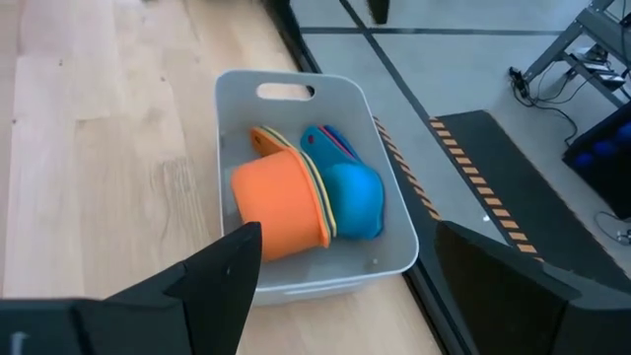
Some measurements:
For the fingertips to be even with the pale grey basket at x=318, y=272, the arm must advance 14.1 cm.
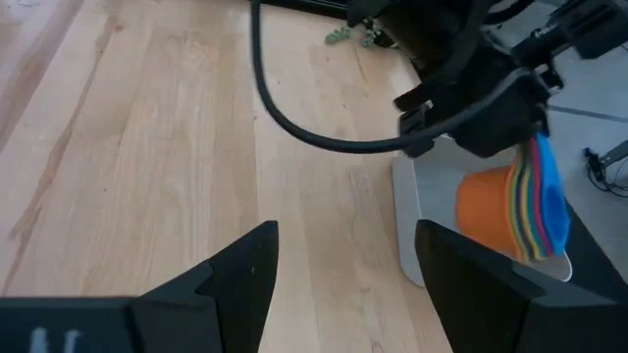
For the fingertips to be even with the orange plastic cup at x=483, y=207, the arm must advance 17.0 cm.
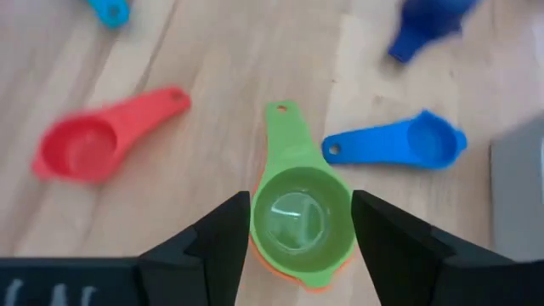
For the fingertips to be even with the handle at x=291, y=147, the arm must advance 10.5 cm.
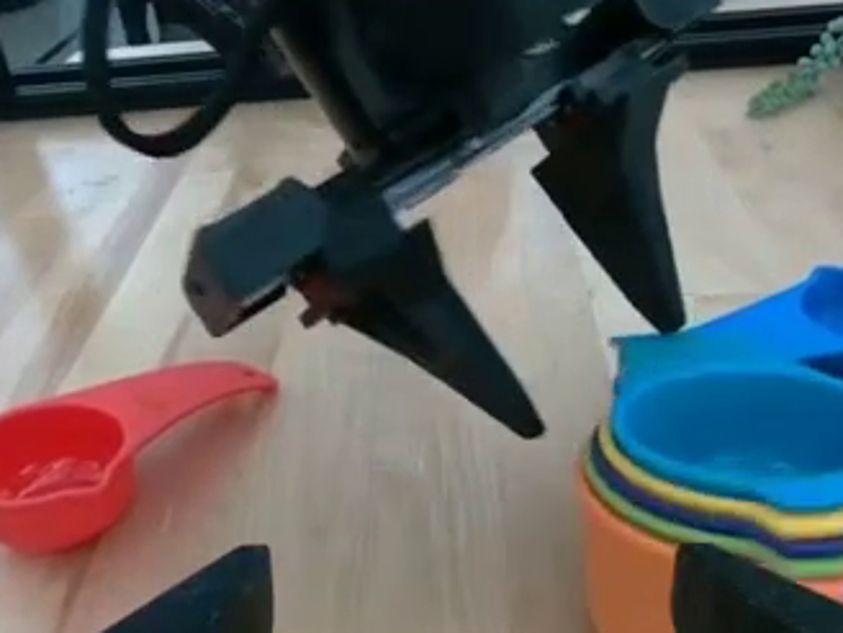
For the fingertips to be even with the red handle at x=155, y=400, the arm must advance 19.6 cm.
